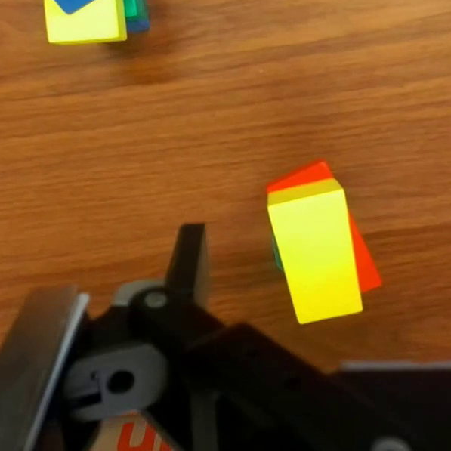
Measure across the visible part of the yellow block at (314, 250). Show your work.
Real size: about 3.1 cm
Edges: (281, 258), (351, 243)
Size in pixels = sqrt((351 - 281)^2 + (258 - 243)^2) = 72 px
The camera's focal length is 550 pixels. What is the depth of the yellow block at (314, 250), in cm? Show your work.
Distance = focal length * real size / size in pixels = 550 * 3.1 / 72 = 23.7 cm
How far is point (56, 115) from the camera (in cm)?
30.7
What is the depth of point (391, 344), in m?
0.332
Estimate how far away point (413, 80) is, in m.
0.299
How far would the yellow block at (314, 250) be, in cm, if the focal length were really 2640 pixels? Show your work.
Distance = focal length * real size / size in pixels = 2640 * 3.1 / 72 = 113.7 cm
